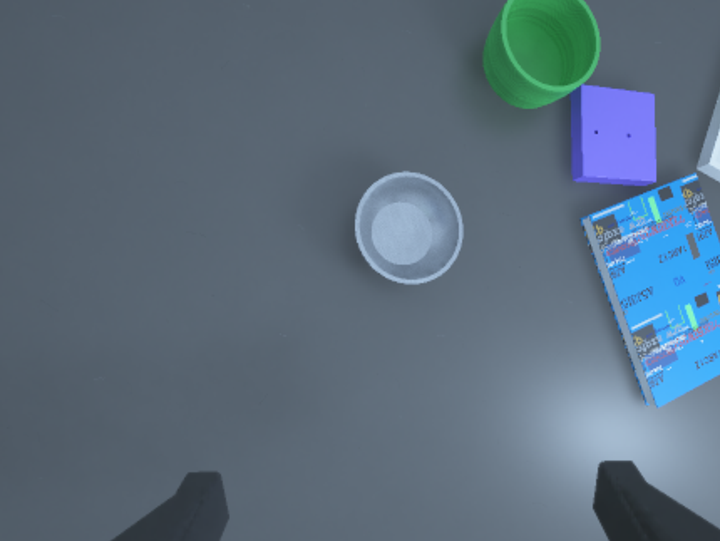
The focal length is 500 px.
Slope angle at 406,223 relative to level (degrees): 0
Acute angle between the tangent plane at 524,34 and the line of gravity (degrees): 90
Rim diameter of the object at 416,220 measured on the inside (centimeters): 9
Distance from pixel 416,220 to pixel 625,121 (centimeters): 24
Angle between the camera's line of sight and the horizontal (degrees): 78
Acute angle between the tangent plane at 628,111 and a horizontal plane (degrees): 0
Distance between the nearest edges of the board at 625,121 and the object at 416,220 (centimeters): 14
